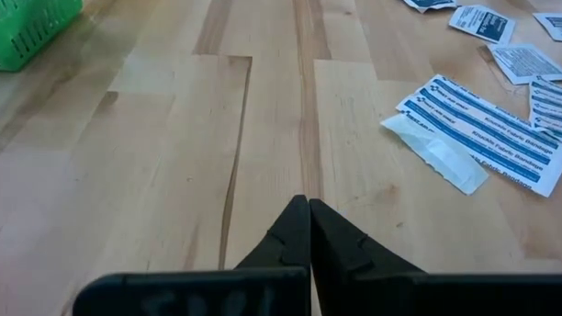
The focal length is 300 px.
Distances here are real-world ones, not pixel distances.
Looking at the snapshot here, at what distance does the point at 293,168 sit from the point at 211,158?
0.04 m

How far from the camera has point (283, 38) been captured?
230 mm

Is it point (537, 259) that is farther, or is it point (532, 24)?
point (532, 24)

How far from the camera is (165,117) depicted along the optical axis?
0.17 metres

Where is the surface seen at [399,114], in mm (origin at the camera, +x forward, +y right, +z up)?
(181, 72, 27)

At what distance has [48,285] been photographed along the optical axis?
0.377 feet

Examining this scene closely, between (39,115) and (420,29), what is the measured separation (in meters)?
0.28

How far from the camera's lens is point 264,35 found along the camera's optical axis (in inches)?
9.12

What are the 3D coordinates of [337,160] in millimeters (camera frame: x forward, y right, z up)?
(158, 30, -1)

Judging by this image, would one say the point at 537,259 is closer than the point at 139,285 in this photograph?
No

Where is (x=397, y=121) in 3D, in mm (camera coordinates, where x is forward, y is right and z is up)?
(177, 70, 22)

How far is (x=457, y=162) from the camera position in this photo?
0.16 metres

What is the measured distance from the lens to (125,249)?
0.12 m

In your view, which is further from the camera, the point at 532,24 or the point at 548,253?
the point at 532,24

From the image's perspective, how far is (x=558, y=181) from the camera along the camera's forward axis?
15.4 centimetres

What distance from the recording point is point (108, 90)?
186 millimetres

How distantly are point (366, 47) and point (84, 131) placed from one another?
0.650ft

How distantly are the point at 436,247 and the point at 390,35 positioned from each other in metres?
0.18

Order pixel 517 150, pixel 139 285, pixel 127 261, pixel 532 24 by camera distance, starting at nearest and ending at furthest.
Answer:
pixel 139 285 → pixel 127 261 → pixel 517 150 → pixel 532 24

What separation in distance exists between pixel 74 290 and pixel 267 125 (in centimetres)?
11.5

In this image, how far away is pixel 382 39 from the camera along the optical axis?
23.6 centimetres

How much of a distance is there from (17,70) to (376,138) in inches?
9.02

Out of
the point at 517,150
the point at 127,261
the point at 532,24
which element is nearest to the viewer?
the point at 127,261
